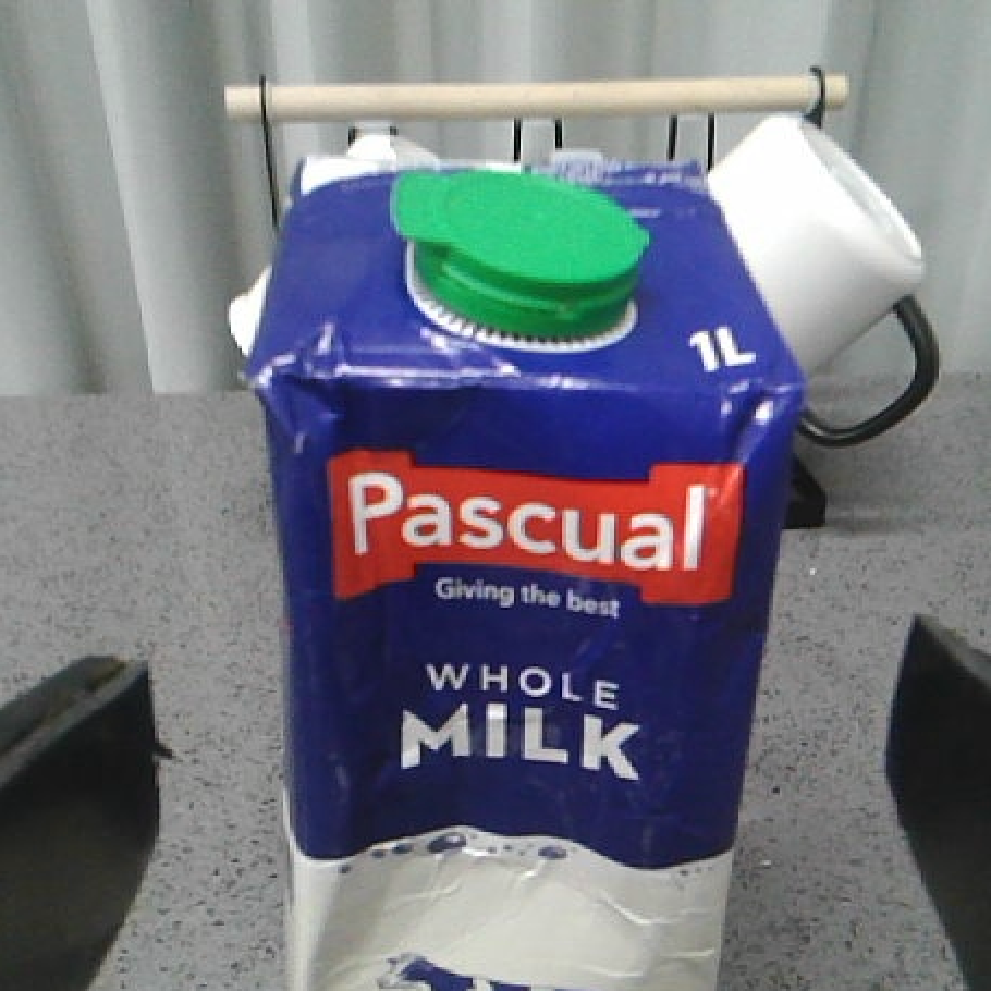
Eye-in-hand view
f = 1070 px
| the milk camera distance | 6 inches |
